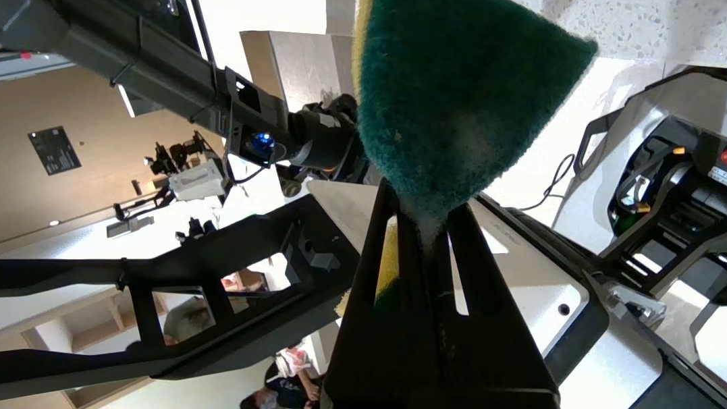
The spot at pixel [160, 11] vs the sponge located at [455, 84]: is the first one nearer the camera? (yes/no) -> No
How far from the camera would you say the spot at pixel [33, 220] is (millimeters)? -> About 3087 millimeters
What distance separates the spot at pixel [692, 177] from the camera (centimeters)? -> About 87.0 centimeters
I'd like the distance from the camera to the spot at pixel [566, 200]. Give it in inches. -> About 44.7 inches
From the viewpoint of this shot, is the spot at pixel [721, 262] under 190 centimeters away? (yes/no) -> Yes
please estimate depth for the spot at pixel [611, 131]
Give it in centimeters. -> About 96.6 centimeters
